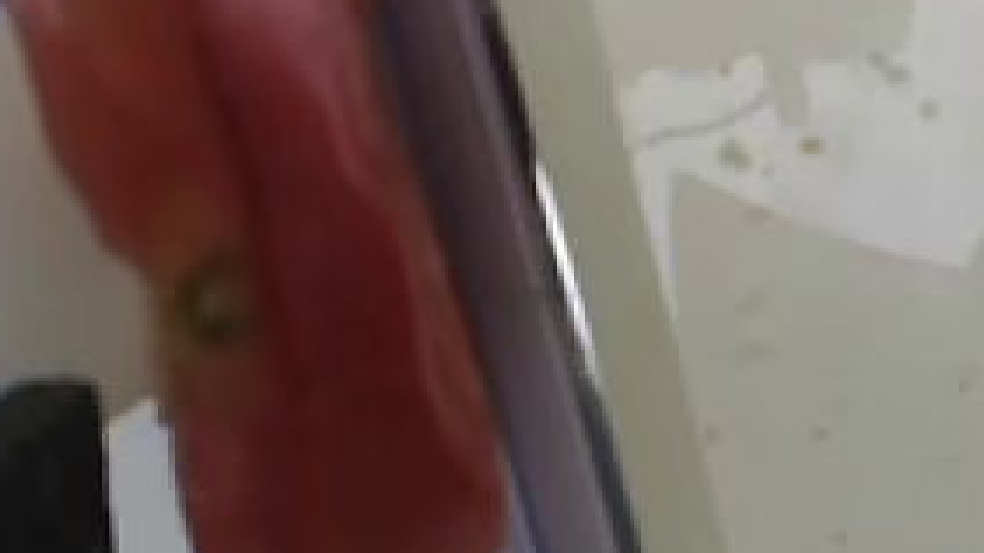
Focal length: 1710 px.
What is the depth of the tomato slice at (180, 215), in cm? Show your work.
Actual size ≈ 1.4 cm
Edge pixels: (103, 239), (247, 195)
Apparent size = sqrt((247 - 103)^2 + (239 - 195)^2) = 151 px
Depth = focal length * actual size / apparent size = 1710 * 1.4 / 151 = 15.9 cm
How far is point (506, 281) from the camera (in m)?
0.209
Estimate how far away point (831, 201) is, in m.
0.210
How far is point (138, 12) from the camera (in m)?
0.143
